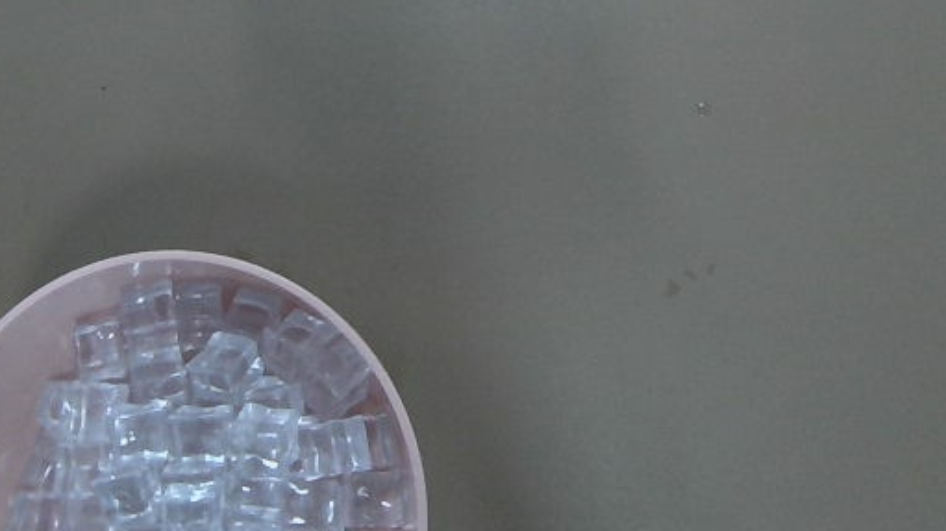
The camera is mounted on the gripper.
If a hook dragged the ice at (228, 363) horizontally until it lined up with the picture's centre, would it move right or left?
right

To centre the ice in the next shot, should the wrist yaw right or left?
left

